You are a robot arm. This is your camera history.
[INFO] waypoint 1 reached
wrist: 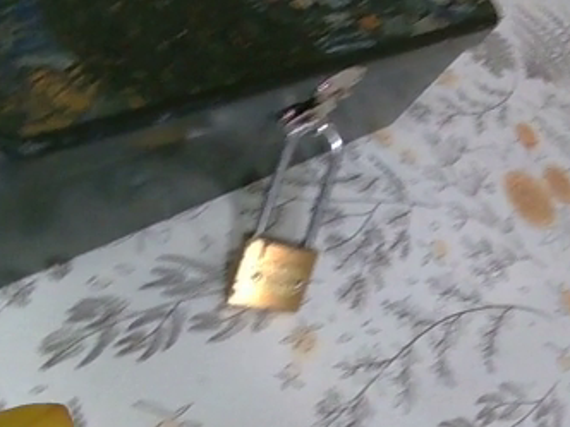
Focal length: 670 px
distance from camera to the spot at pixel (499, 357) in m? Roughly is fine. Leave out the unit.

0.31

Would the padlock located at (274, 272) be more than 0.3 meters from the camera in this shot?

no

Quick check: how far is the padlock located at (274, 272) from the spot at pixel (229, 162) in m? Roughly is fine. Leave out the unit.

0.04

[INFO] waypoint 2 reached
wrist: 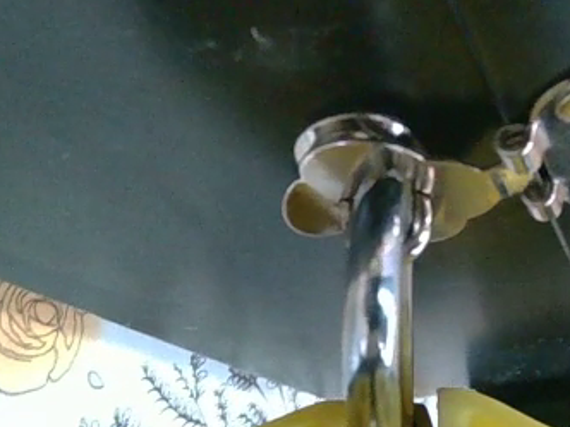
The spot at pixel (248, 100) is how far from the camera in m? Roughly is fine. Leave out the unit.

0.08

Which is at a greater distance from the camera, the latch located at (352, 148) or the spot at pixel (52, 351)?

spot at pixel (52, 351)

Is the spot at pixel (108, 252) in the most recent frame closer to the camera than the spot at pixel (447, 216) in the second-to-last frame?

yes

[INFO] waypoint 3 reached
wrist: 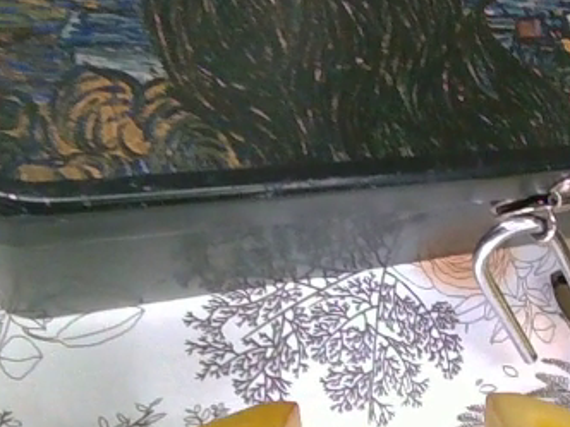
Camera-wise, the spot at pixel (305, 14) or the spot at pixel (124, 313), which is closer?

spot at pixel (305, 14)

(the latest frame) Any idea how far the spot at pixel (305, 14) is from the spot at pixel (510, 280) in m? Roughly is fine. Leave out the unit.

0.13

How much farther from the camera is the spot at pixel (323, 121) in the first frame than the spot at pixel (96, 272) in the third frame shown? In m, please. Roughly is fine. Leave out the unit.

0.11

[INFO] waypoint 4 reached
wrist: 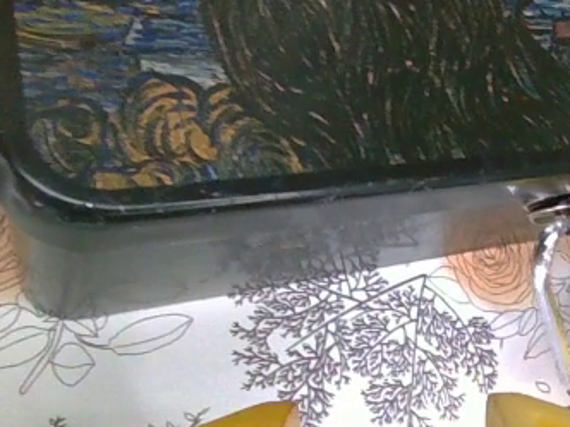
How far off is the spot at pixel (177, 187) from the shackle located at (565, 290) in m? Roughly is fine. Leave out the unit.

0.16

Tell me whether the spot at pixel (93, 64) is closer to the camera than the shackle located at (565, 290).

yes

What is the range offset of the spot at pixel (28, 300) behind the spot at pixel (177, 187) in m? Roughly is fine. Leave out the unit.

0.07

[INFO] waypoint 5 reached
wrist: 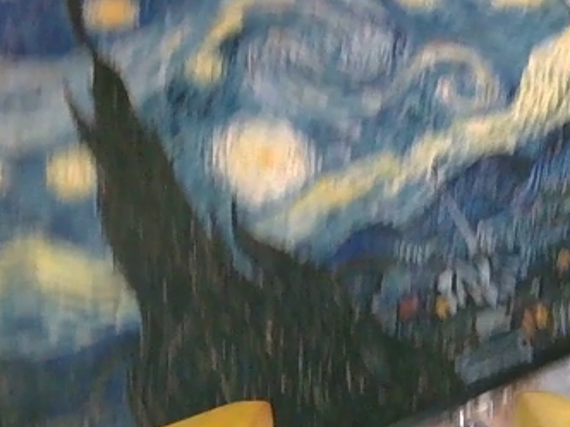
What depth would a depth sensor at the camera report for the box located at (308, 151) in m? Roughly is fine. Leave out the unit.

0.21

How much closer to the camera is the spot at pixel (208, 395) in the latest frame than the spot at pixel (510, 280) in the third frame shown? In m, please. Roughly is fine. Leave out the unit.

0.04

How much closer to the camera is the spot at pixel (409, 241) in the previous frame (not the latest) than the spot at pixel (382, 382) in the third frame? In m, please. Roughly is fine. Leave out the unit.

0.03

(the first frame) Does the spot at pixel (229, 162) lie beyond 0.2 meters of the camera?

yes

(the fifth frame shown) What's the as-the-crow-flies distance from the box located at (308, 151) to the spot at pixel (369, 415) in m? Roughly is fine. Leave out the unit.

0.08

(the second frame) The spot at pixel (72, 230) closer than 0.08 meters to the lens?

no

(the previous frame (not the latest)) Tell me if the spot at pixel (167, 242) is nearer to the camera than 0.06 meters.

no

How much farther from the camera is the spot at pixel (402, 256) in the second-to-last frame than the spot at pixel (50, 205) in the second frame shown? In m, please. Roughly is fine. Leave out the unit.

0.08

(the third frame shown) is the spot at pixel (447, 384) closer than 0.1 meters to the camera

no

